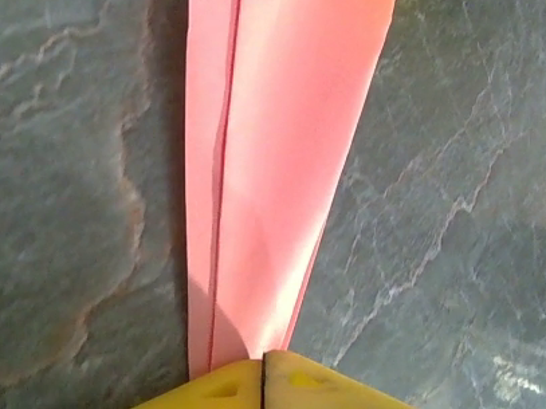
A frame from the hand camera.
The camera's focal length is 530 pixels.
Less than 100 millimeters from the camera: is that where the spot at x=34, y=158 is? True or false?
True.
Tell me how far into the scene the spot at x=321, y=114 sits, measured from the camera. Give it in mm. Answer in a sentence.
From the lens, the spot at x=321, y=114 is about 101 millimeters away.
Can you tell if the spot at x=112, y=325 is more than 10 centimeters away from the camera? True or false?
False.
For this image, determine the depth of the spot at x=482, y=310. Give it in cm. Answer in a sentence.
The spot at x=482, y=310 appears at a camera distance of 15.0 centimeters.
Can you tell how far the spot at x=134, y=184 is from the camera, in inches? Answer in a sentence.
The spot at x=134, y=184 has a depth from the camera of 3.1 inches.
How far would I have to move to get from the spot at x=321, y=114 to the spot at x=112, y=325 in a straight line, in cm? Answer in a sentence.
The direct distance between the spot at x=321, y=114 and the spot at x=112, y=325 works out to 5.3 centimeters.
